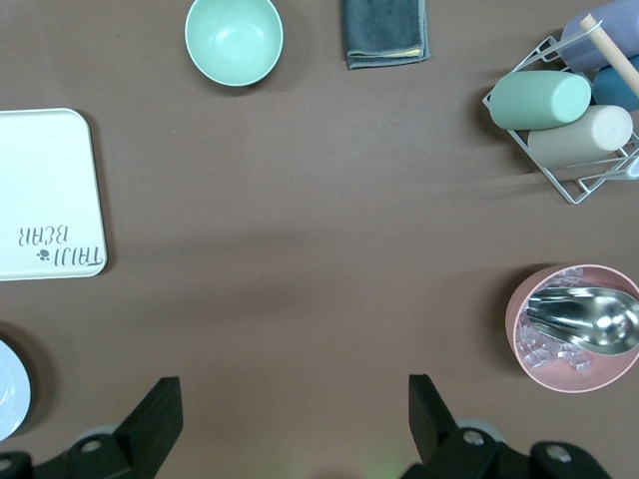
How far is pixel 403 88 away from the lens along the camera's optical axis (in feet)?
1.948

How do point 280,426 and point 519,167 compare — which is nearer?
point 519,167

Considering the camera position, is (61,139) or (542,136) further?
(61,139)

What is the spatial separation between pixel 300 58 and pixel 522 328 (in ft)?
1.815

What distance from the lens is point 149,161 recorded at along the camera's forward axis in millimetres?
611

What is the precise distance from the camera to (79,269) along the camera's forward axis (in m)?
0.635

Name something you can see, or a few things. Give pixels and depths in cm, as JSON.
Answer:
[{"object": "metal scoop", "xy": [585, 319], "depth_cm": 58.3}]

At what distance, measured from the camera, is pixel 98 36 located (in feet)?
1.913

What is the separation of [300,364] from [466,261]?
0.330 m

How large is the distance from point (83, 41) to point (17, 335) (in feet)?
1.640

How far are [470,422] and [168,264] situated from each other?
0.592 meters

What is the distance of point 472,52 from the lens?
0.585 m

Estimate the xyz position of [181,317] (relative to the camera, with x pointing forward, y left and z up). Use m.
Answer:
(0.652, 0.238, -0.130)

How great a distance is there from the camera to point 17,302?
0.648 meters

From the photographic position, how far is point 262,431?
26.94 inches

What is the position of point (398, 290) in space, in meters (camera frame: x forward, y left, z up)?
(0.644, -0.128, -0.083)

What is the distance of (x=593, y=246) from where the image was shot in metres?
0.632

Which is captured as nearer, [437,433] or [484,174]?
[437,433]
